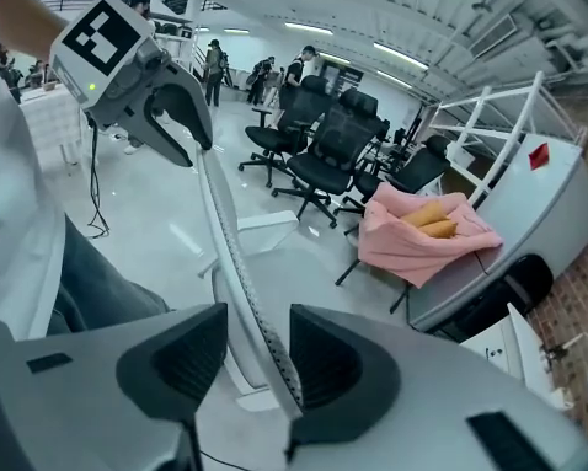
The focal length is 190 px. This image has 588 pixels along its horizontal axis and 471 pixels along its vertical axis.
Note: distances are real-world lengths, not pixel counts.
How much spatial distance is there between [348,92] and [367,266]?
151.8 centimetres

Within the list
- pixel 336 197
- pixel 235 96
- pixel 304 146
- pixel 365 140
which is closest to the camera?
pixel 365 140

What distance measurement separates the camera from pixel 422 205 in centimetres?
132.6

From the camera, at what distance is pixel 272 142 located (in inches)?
61.56

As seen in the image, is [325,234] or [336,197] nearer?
[325,234]

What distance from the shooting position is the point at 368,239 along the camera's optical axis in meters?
1.180

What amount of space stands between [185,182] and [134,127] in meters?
1.623

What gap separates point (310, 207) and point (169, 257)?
1.357 meters

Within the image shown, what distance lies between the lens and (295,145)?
1.598 meters

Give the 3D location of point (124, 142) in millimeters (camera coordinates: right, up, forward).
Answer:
(-2096, 1150, 1567)

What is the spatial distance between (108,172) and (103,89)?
201.9cm

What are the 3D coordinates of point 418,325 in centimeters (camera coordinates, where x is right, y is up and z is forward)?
(93.4, -66.9, 124.5)

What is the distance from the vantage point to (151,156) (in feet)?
5.090

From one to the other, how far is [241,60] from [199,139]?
250.38 inches

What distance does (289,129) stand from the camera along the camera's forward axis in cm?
145.0

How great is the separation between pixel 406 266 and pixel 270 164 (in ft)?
5.160

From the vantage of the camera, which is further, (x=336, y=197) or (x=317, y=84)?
(x=336, y=197)

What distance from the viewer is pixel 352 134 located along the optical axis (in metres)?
1.507

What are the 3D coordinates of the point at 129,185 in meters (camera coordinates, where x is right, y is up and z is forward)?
(-1.424, 0.417, 1.205)

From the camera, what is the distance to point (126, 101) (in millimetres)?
107

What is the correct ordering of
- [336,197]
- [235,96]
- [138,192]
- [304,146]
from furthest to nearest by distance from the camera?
[235,96]
[336,197]
[304,146]
[138,192]

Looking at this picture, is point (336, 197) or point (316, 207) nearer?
point (316, 207)

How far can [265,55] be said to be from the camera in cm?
377.5
